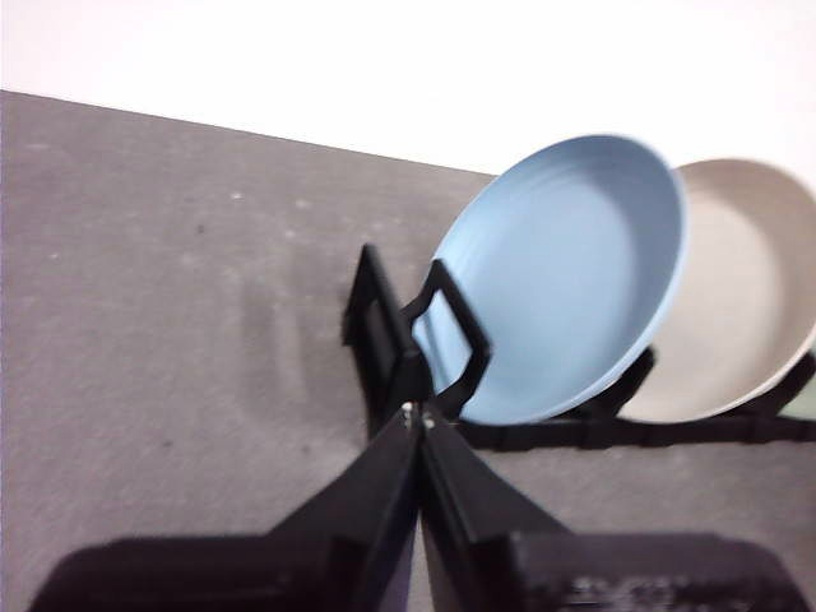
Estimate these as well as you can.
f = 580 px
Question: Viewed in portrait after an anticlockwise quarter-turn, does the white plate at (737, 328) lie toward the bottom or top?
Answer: top

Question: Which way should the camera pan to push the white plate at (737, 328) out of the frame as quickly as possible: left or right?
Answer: left

